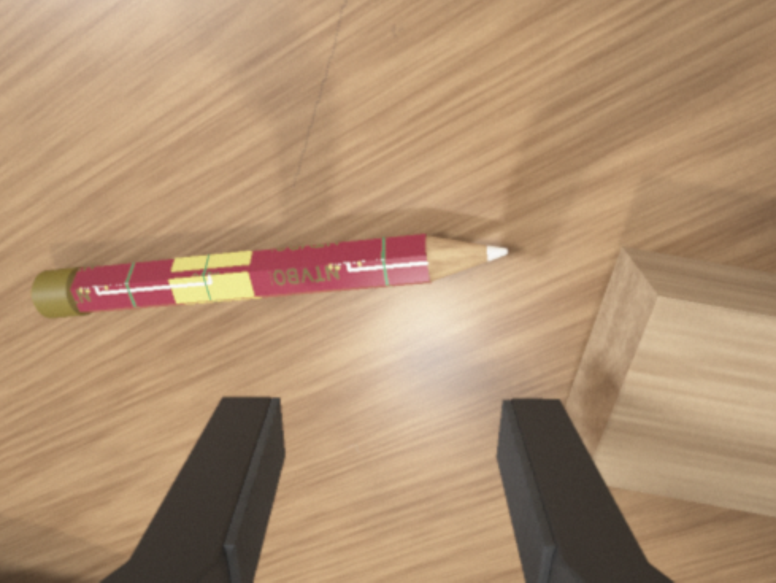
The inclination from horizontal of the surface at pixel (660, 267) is 90 degrees.
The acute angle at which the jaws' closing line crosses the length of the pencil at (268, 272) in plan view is 9 degrees.
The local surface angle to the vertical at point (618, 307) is 0 degrees.
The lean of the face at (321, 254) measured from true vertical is 30 degrees.
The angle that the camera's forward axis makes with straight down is 27 degrees.
